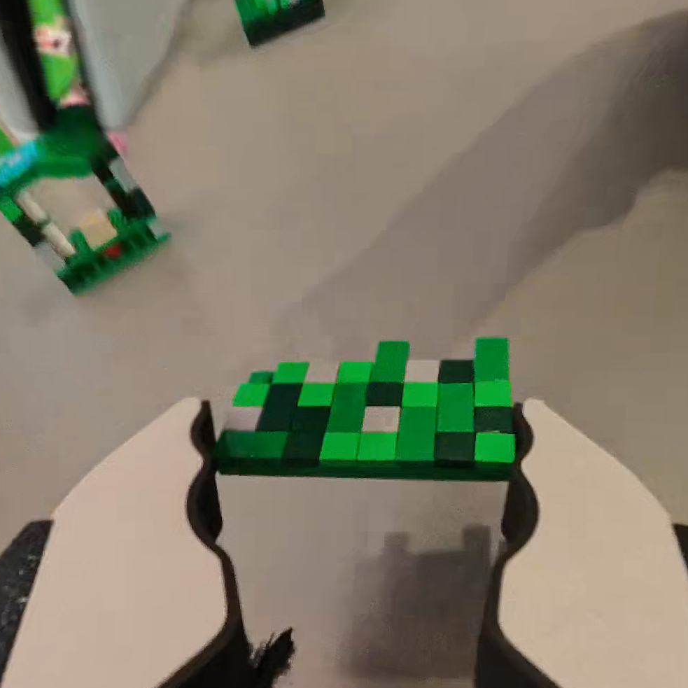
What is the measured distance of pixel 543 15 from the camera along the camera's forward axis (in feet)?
1.296

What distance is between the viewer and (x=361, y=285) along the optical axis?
0.857ft

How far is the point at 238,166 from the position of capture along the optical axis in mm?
380

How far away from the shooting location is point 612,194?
25.4 centimetres

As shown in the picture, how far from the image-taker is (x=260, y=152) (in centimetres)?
38.4

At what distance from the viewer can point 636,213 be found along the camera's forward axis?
0.241 metres

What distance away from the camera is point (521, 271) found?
23.7cm

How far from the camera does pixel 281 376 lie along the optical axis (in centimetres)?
13.9
